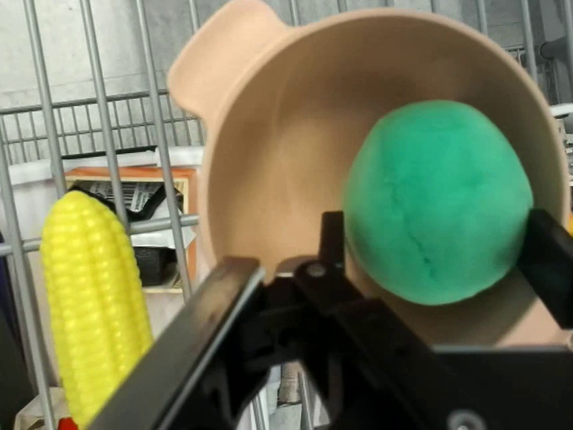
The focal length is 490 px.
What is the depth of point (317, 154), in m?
0.202
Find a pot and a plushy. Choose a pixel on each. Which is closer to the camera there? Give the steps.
Pot: pixel (278, 129), depth ≈ 19.1 cm
Plushy: pixel (439, 182), depth ≈ 15.1 cm
Compare the depths: 15.1 < 19.1
Closer: plushy
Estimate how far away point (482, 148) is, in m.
0.155
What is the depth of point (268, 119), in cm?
18.5
